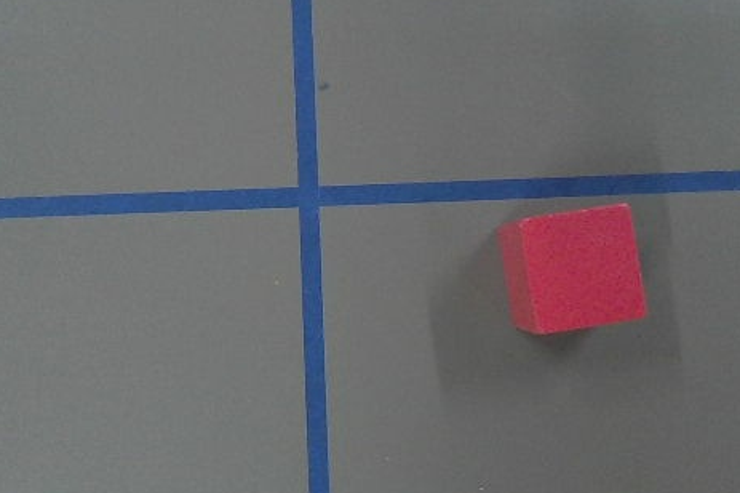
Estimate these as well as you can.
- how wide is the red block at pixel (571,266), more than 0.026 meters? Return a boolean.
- True
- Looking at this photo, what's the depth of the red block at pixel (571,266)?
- 32.2 centimeters.
